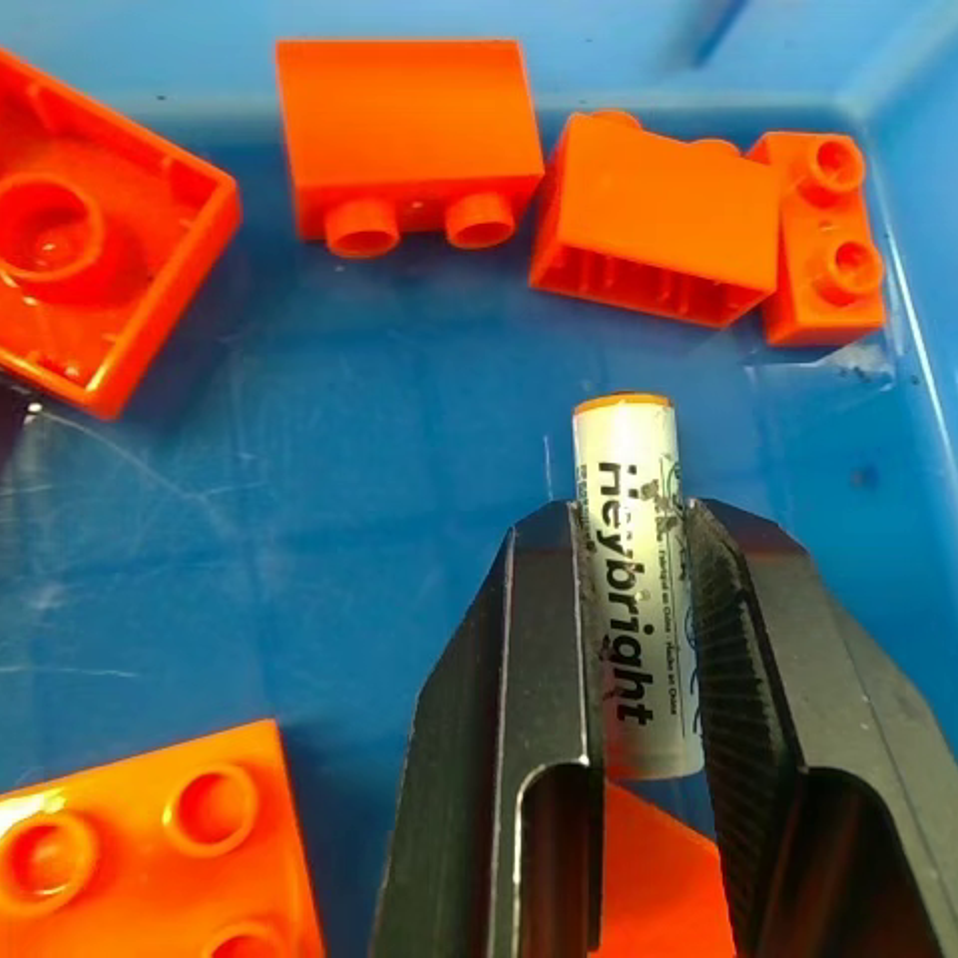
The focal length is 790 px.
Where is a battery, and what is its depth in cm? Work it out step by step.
Pixel: (635, 579)
Edges: (621, 396), (653, 778)
Size in pixels = √((653 − 621)² + (778 − 396)²) = 383 px
Physical size ≈ 5.0 cm
Distance = focal length × physical size / size in pixels = 790 × 5.0 / 383 = 10.3 cm
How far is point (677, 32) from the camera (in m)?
0.12
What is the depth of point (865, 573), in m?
0.13
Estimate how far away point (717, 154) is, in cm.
11.9
